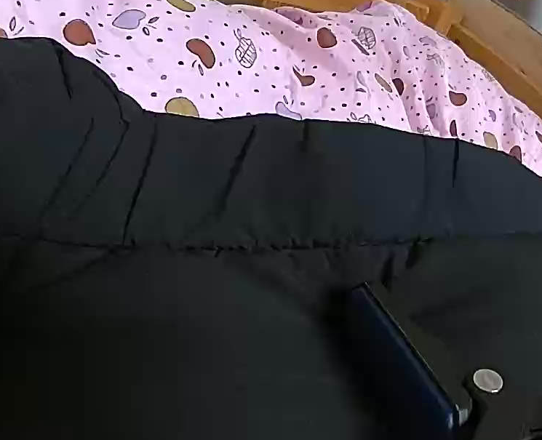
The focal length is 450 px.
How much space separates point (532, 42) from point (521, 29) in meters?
0.029

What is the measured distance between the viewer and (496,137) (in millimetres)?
377

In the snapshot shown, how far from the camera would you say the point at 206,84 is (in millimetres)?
236

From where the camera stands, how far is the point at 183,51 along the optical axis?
235 mm

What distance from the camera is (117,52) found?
0.208m

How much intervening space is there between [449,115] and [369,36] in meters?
0.109

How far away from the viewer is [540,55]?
581mm

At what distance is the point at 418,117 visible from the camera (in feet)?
1.125

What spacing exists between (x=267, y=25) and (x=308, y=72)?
5.5 centimetres

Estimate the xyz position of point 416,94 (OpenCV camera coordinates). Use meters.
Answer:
(0.129, -0.101, 0.365)

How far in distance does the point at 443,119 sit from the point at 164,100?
0.809 feet

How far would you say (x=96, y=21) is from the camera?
208mm

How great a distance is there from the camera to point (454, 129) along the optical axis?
352 mm

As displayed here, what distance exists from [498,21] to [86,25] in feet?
2.202

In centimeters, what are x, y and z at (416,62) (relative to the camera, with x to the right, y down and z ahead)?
(14.6, -14.3, 40.0)

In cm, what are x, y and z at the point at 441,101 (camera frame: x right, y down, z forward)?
(15.6, -9.8, 37.4)

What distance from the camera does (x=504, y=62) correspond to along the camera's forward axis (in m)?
0.618
